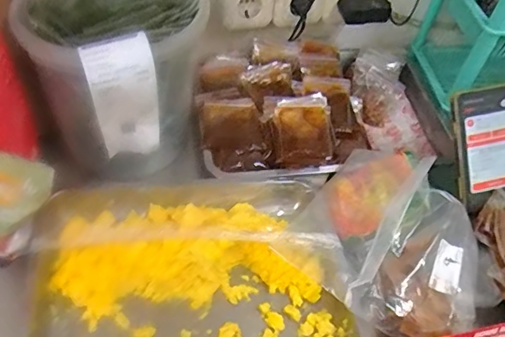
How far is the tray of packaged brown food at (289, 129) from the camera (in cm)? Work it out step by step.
Edge pixels: (194, 108), (352, 109)
Actual size ~ 25.3 cm
Size in the image = sqrt((352 - 194)**2 + (109 - 108)**2) = 158 px
Focal length ~ 470 px
Depth = focal length * actual size / size in the image = 470 * 25.3 / 158 = 75.3 cm
